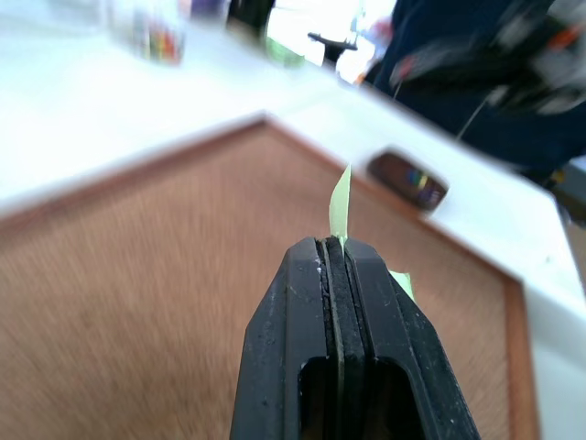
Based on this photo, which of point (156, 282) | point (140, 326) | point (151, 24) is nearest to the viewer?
point (140, 326)

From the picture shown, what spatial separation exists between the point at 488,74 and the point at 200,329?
0.238 m

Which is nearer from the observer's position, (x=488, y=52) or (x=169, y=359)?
(x=169, y=359)

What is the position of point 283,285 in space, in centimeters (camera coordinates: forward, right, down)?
(7.2, -0.2, 1.3)

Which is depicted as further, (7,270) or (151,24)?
(151,24)

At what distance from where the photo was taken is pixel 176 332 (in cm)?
17.1

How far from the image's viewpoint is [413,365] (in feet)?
0.184

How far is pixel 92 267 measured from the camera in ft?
0.589

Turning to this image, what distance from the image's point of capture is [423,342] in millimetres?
62

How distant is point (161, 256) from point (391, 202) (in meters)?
0.227

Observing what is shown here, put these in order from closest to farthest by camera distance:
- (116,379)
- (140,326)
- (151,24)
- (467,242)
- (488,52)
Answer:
(116,379)
(140,326)
(488,52)
(467,242)
(151,24)

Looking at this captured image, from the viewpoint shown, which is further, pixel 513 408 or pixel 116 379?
pixel 513 408

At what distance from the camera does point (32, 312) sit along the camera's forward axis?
153mm

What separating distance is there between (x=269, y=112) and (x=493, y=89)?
0.832 ft

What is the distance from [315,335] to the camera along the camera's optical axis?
60 mm

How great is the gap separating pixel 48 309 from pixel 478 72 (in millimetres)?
280

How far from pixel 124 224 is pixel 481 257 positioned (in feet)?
0.998

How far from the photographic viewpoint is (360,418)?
0.200ft

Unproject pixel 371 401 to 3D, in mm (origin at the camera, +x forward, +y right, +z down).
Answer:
(60, 13, 30)

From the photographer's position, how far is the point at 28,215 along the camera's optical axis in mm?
185

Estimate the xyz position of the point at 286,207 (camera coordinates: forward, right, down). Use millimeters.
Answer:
(282, -5, -12)

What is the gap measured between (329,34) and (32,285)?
1.014 metres

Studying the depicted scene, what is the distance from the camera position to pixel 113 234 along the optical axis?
0.656 ft
